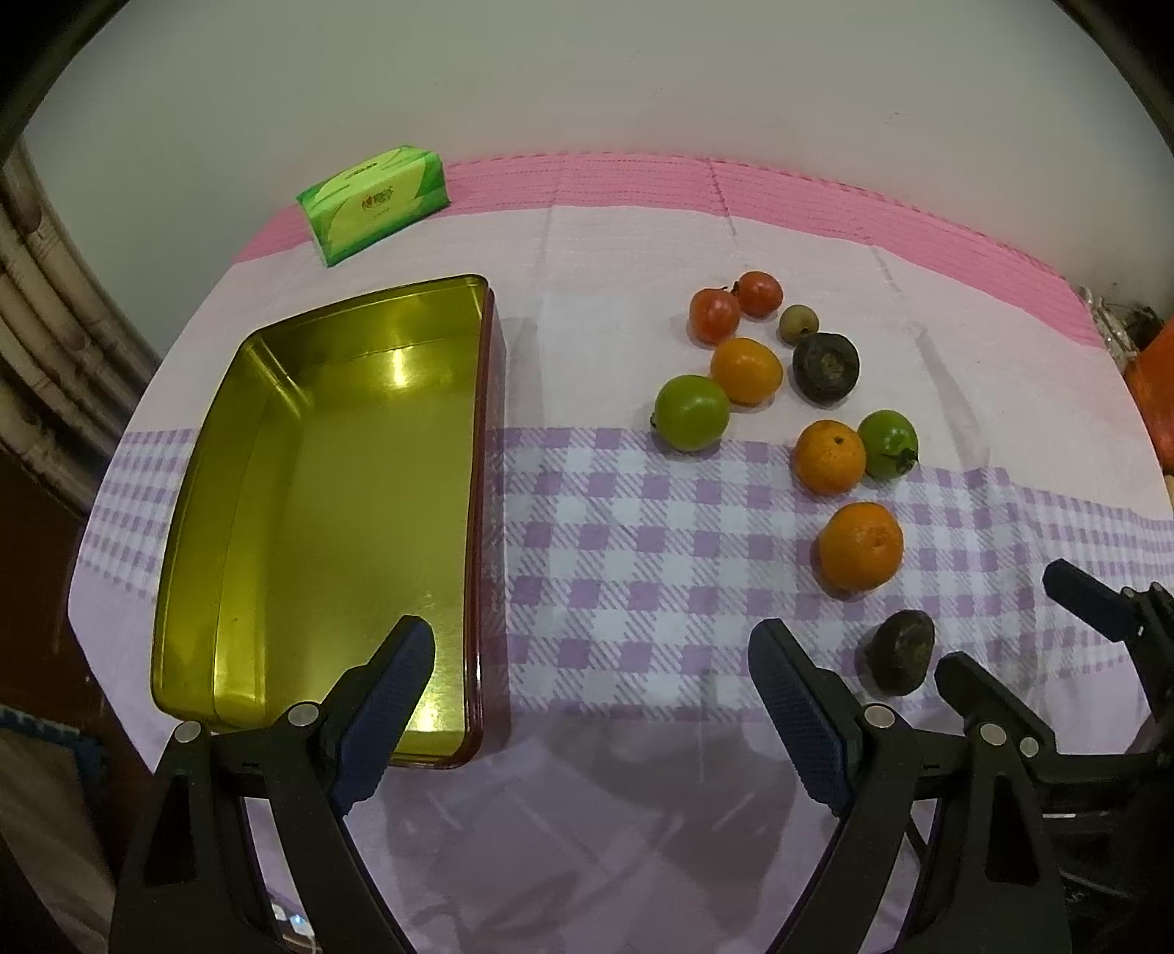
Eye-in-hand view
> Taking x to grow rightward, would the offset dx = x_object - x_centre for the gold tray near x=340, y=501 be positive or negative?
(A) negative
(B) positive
A
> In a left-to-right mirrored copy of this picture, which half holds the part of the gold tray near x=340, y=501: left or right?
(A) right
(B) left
A
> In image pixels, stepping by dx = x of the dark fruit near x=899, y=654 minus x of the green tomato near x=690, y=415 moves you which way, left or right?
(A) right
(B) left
A
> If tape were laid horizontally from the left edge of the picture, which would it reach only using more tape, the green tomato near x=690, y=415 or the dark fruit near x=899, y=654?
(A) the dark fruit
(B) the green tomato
A
